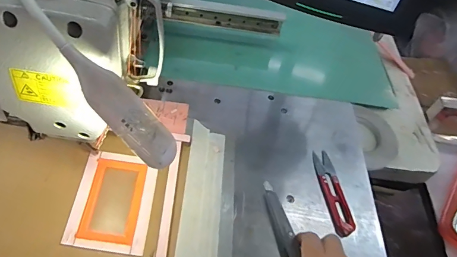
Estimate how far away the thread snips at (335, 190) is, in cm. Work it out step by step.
Endpoints: (314, 152), (344, 237)
Real size ≈ 11.8 cm
Size in the image = √((344 − 314)² + (237 − 152)²) = 90 px
Focal length ≈ 360 px
Distance from the camera = focal length × real size / size in the image = 360 × 11.8 / 90 = 47.2 cm
